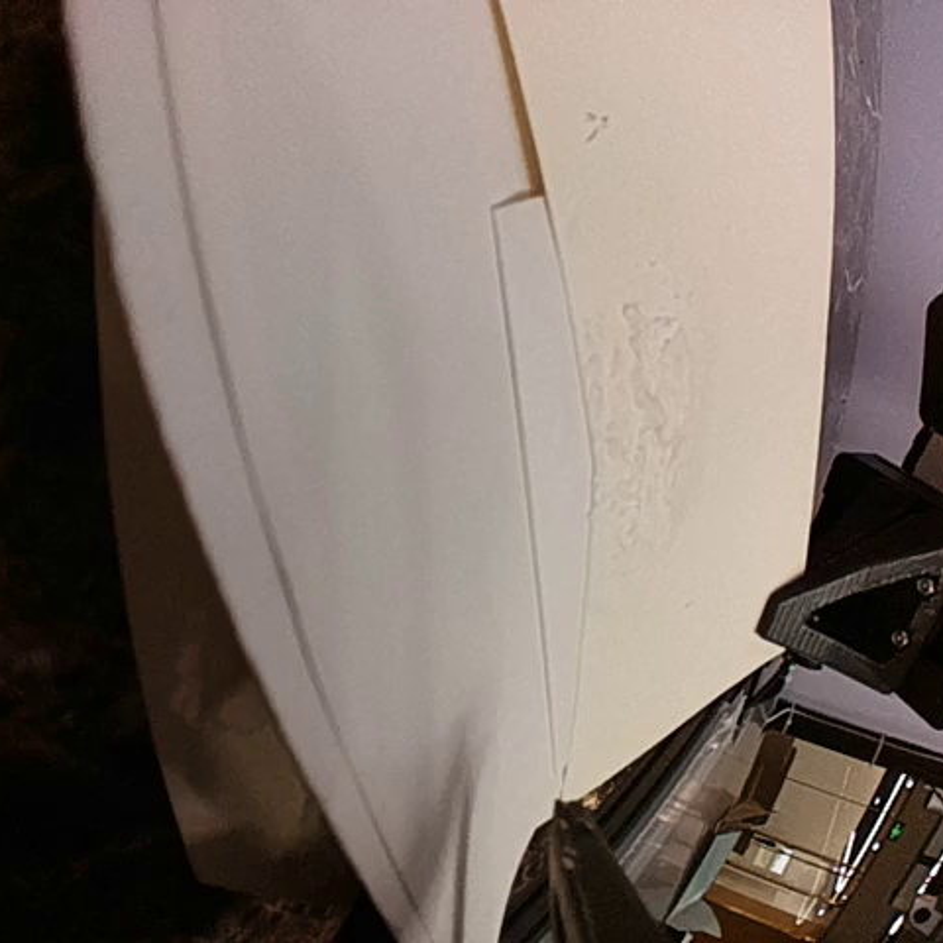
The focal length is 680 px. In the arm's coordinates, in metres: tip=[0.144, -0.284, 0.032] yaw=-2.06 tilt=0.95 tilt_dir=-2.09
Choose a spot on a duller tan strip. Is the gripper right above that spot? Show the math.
Duller tan strip: at (193, 727)
Where the gripper would land: (429, 794)
Offset right in the picture ~ -0.029 m
Offset up in the picture ~ 0.035 m
Picture right, in the arm's axes = (cos(yaw), sin(yaw)) = (cos(-2.06), sin(-2.06)) = (-0.470, -0.883)
Picture up, in the arm's axes = (-sin(yaw), cos(yaw)) = (0.883, -0.470)
Move = offset right * picture right + offset up * picture up = -0.029 * (-0.470, -0.883) + 0.035 * (0.883, -0.470) = (0.045, 0.009) m
Goal = tip + move = (0.144, -0.284) + (0.045, 0.009) = (0.189, -0.275) m
Distance to move = sqrt(0.045**2 + 0.009**2) = 0.046 m
Lined up (within 0.02 m)? 0.046 >= 0.02, so no
